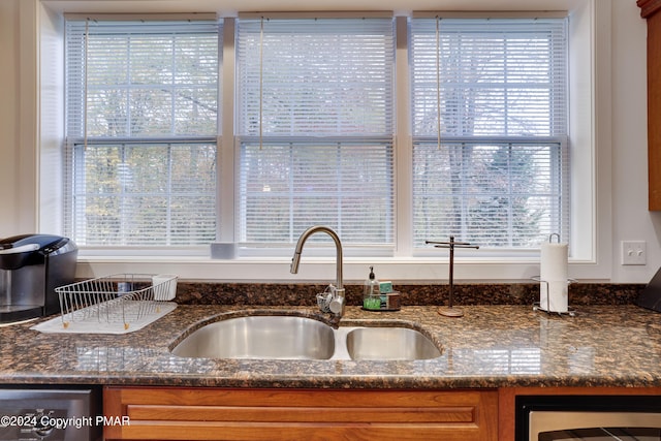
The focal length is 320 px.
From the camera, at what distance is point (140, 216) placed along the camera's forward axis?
1681 mm

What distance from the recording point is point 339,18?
1639mm

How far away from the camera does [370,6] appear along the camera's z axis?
1.61 metres

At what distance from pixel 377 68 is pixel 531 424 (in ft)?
5.18

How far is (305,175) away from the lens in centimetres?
167

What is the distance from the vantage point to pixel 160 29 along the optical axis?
1.68 metres

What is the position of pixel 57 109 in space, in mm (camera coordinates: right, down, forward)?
(-1431, -579, 1668)

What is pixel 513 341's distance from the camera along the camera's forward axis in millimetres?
1064

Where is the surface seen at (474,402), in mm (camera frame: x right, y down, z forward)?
(384, 485, 850)

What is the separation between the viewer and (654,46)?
4.85 ft

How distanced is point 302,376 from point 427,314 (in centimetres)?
72

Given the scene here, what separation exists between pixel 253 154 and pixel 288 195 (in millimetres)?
289

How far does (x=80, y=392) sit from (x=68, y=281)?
81cm

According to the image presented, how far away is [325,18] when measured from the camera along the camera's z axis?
5.38ft

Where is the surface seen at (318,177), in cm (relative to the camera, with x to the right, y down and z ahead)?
(-6, -23, 167)

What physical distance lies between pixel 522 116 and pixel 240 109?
1485 millimetres

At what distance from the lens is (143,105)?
169cm

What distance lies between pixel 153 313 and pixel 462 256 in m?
1.48
